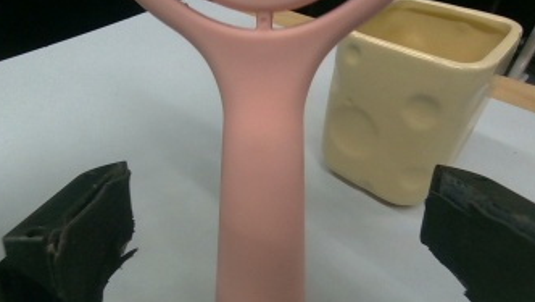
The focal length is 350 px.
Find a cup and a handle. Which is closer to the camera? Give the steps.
Cup: at (416, 91), depth ~ 18.3 cm
Handle: at (258, 212), depth ~ 10.0 cm
Compare the depths: 10.0 < 18.3
Closer: handle
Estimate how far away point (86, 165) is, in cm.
28.7
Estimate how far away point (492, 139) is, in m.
0.294
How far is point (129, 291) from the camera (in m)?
0.206
